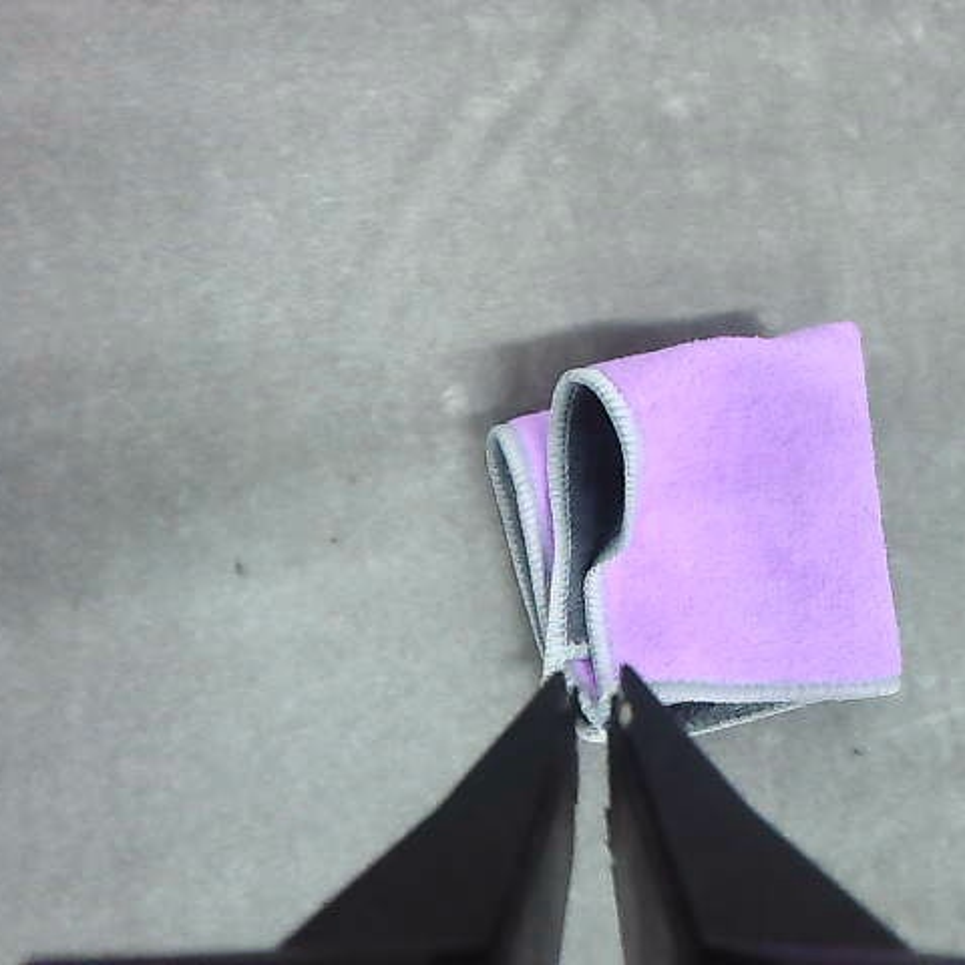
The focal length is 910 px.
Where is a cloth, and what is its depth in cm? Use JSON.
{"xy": [688, 501], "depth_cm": 30.6}
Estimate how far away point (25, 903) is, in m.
0.250
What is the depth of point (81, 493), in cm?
27.2
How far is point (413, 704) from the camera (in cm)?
28.9
